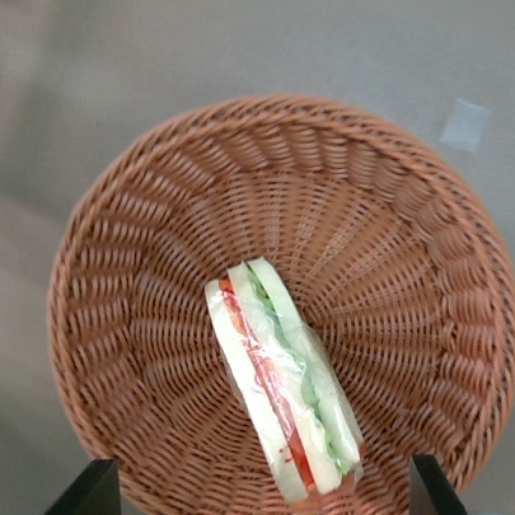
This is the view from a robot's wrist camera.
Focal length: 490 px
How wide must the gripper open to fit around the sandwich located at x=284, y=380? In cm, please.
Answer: 5.2 cm.
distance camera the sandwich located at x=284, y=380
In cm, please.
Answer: 26.9 cm.
